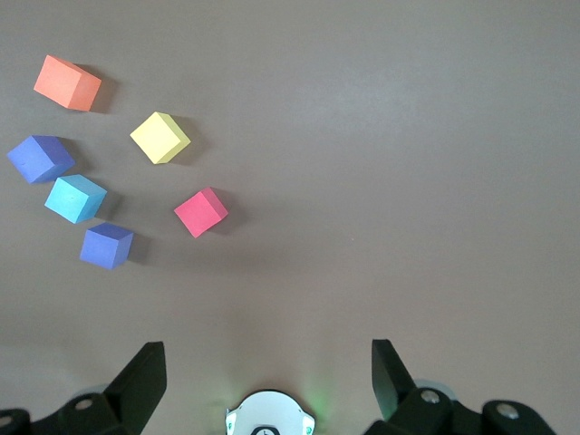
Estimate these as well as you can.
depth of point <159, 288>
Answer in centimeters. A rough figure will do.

70 cm.

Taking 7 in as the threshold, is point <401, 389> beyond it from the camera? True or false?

False.

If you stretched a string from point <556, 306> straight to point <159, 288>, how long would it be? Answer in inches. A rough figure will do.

31 in.

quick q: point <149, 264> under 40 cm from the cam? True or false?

False.

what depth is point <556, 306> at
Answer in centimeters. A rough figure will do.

68 cm.

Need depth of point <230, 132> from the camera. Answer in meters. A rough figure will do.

0.63 m.

